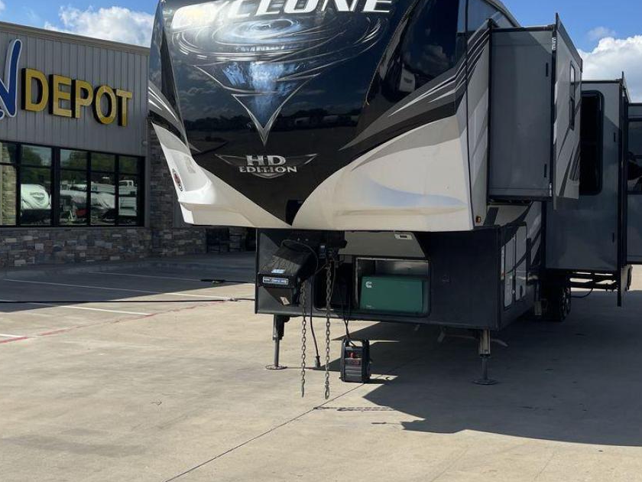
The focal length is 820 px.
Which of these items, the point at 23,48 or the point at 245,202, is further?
the point at 23,48

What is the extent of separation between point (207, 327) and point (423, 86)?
639 cm

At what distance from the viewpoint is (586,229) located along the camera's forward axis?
9.41m

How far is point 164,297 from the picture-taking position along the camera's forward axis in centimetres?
1501

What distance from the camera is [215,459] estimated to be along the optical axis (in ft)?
18.5

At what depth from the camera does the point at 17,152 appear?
64.7ft

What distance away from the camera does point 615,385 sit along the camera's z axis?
7.81 metres

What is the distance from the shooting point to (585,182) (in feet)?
30.4

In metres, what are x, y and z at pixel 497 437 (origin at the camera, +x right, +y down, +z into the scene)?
(1.32, 1.46, 6.17)

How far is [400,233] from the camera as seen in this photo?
707cm

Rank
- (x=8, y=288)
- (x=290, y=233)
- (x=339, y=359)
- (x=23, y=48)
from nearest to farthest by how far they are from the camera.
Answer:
(x=290, y=233) < (x=339, y=359) < (x=8, y=288) < (x=23, y=48)

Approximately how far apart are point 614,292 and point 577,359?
7521 mm

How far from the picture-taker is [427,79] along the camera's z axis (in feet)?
19.7

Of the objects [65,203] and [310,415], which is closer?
[310,415]

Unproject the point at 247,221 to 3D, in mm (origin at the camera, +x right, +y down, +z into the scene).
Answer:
(-621, -167, 6981)

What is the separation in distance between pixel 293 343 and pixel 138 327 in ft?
8.51

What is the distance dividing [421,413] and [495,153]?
2236 millimetres

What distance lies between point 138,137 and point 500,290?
1759cm

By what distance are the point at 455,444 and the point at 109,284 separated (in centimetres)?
1242

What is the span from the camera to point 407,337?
1027 centimetres

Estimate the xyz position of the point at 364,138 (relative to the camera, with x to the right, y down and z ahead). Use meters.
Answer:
(0.33, -0.77, 6.09)

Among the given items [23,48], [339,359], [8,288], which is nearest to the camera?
[339,359]
